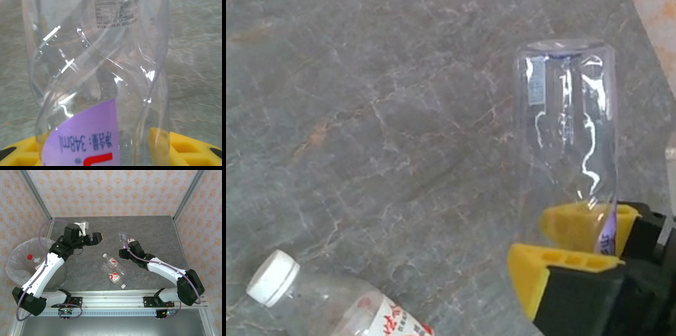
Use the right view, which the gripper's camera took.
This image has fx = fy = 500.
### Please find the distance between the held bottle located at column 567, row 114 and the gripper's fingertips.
The fingertips are 197 mm from the held bottle located at column 567, row 114.

